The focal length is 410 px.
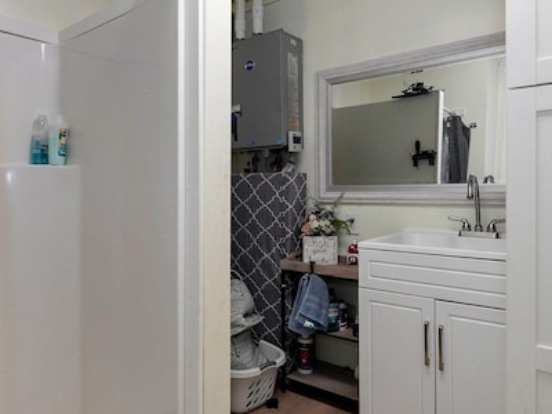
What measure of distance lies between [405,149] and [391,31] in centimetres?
69

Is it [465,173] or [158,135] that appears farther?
[465,173]

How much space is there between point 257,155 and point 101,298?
5.13 feet

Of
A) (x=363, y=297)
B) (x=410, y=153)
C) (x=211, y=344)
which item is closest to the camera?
(x=211, y=344)

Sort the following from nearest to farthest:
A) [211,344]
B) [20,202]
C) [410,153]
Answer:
[211,344]
[20,202]
[410,153]

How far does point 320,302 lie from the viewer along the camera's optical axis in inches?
91.4

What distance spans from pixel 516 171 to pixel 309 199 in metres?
1.39

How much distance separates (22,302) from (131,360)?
0.61 metres

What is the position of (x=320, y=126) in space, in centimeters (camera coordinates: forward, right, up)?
(263, 27, 52)

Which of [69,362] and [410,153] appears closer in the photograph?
[69,362]

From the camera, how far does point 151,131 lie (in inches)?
52.8

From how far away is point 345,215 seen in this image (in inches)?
102

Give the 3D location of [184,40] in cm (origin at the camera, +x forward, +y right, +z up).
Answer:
(121, -28, 51)

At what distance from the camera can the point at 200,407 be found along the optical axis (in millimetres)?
1237

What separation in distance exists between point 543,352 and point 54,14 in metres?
2.44

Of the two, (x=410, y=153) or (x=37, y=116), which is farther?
(x=410, y=153)

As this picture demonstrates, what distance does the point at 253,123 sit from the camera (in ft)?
8.51

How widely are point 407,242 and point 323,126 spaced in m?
0.86

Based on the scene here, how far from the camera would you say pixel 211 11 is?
46.8 inches

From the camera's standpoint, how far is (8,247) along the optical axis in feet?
5.33

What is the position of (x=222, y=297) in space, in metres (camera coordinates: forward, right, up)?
(1.30, -0.17, -0.28)

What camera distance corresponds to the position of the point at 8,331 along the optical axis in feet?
5.33

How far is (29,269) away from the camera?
1.68 meters
